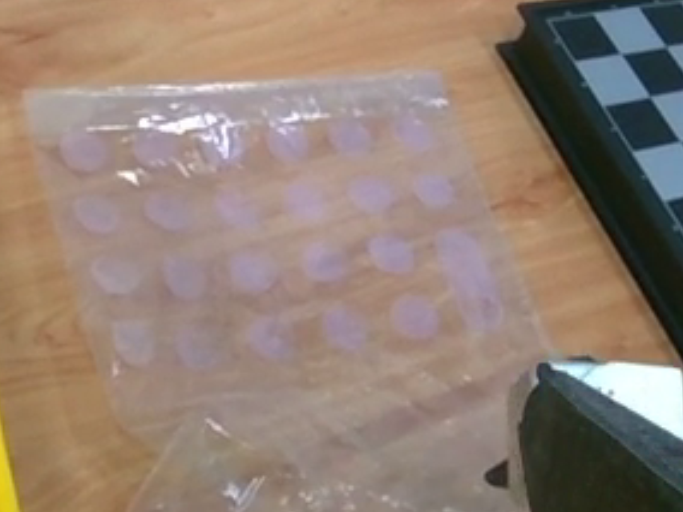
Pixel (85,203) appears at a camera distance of 21.8 inches.
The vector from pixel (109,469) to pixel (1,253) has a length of 5.1 inches.
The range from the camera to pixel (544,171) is 25.7 inches.
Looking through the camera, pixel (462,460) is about 21.0 inches away.
